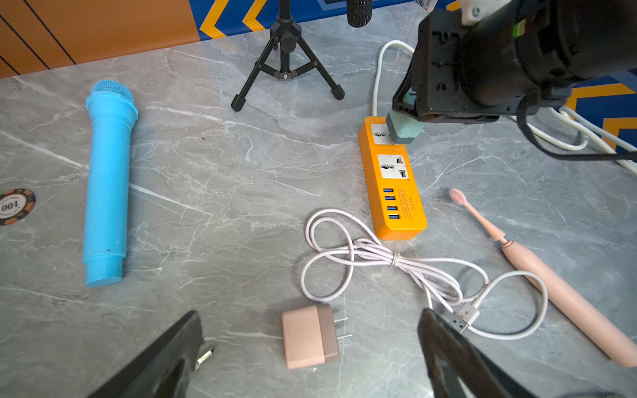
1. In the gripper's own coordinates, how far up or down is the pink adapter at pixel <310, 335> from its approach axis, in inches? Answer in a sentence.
The TCP, moving up or down in the end effector's frame to center on the pink adapter at pixel <310, 335>, needs to go 3.9 inches down.
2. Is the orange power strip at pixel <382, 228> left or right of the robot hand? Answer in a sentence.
Relative to the end effector, the orange power strip at pixel <382, 228> falls on the right.
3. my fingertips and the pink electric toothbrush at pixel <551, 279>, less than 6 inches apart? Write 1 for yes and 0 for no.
0
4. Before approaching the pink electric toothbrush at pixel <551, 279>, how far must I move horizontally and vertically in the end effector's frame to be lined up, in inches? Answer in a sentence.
The alignment correction needed for the pink electric toothbrush at pixel <551, 279> in the gripper's own frame is 10.3 inches right and 3.9 inches down.
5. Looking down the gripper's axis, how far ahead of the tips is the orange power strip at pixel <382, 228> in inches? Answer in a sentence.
For the fingertips to be even with the orange power strip at pixel <382, 228>, the arm must advance 5.8 inches.
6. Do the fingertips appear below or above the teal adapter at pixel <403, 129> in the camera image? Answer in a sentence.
In the camera image, the fingertips are below the teal adapter at pixel <403, 129>.
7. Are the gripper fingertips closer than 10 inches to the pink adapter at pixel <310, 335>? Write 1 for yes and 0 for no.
1
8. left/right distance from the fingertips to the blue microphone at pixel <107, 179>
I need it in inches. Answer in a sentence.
The horizontal offset in the image from the tool tip to the blue microphone at pixel <107, 179> is 8.3 inches left.
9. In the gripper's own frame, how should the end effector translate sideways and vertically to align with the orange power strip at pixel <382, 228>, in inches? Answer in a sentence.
To center the orange power strip at pixel <382, 228> on the tool axis, the gripper moves 3.1 inches right and 2.2 inches down.
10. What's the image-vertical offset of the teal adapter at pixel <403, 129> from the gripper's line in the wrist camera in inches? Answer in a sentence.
The up/down offset of the teal adapter at pixel <403, 129> from the tool axis, in the gripper frame, is 1.4 inches up.
